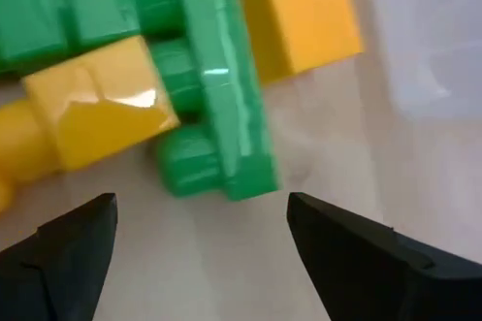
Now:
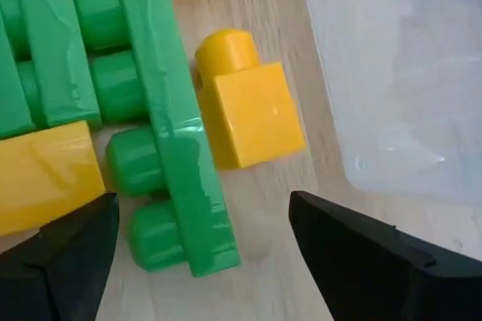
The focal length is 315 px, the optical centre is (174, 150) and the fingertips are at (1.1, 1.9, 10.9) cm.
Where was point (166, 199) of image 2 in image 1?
[203, 121]
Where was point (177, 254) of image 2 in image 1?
[212, 177]
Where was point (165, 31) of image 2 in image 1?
out of view
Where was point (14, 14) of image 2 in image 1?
out of view
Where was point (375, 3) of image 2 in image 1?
out of view
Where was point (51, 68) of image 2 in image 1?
out of view
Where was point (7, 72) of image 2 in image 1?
out of view
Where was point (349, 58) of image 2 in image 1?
out of view
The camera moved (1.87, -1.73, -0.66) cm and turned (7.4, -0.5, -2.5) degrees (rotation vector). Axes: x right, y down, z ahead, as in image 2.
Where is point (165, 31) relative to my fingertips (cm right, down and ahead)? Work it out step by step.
In image 1: out of view, so can't triangulate
Depth ≈ 12.0 cm
Right of the camera = (x - centre x) · depth / focal length = (165 - 174) · 12.0 / 315 = -0.3 cm
Down from the camera = (y - centre y) · depth / focal length = (31 - 150) · 12.0 / 315 = -4.5 cm
From the fingertips = (right, down, depth) - fingertips = (-0.3, -4.5, 12.0) - (1.1, 1.9, 10.9) = (-1.4, -6.4, 1.1) cm
Between the fingers? no
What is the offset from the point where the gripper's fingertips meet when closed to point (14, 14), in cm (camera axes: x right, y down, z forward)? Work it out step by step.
In image 1: out of view, so can't triangulate
Depth ≈ 11.5 cm
Right of the camera = (x - centre x) · depth / focal length = (14 - 174) · 11.5 / 315 = -5.8 cm
Down from the camera = (y - centre y) · depth / focal length = (14 - 150) · 11.5 / 315 = -5.0 cm
From the fingertips = (right, down, depth) - fingertips = (-5.8, -5.0, 11.5) - (1.1, 1.9, 10.9) = (-6.9, -6.9, 0.6) cm
Between the fingers? no
